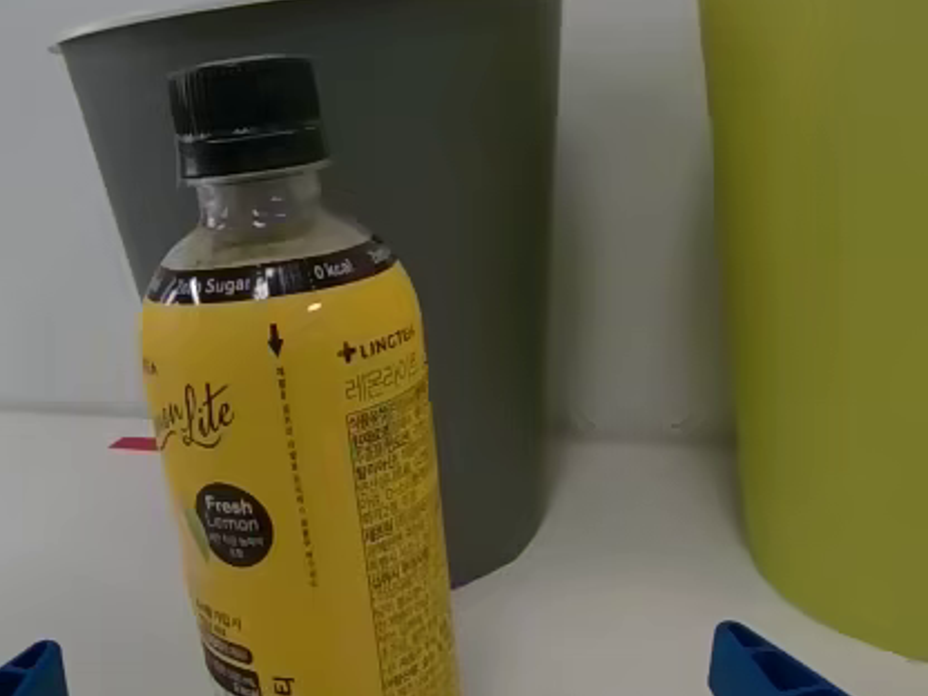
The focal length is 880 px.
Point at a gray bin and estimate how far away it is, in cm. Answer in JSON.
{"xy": [462, 248], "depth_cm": 31.1}
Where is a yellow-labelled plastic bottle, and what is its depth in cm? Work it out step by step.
Pixel: (304, 536)
Endpoints: (172, 502), (438, 474)
Apparent span = √((438 - 172)² + (502 - 474)²) = 267 px
Physical span ≈ 5.9 cm
Depth = focal length · physical span / apparent span = 880 · 5.9 / 267 = 19.4 cm
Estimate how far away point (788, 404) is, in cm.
29.5
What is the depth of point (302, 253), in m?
0.172
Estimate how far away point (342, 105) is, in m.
0.274
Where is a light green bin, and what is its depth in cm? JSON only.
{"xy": [828, 271], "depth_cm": 26.1}
